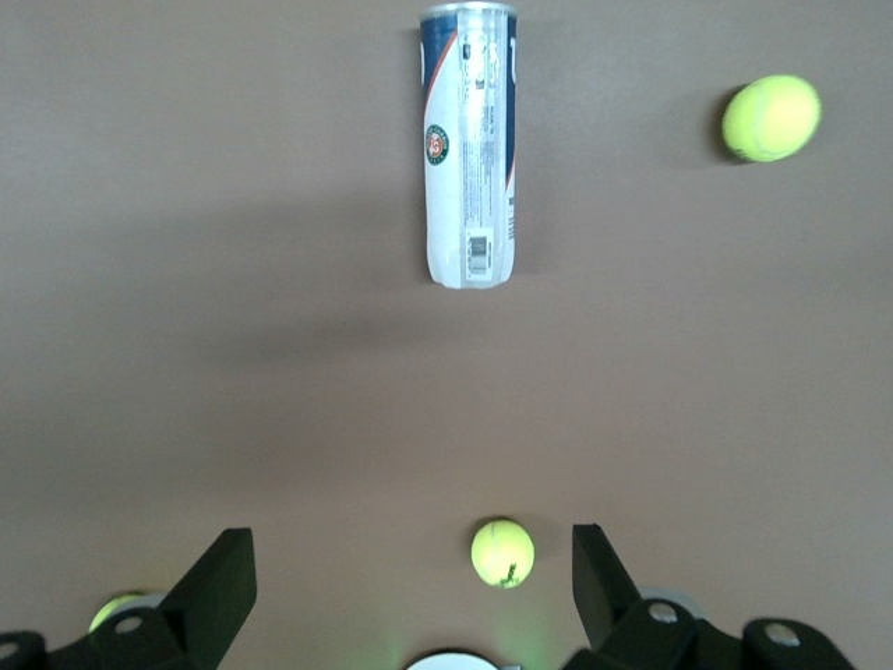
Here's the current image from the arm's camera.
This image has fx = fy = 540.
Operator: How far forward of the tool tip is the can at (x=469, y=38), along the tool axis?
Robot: 24.9 centimetres
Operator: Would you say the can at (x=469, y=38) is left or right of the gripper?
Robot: Right
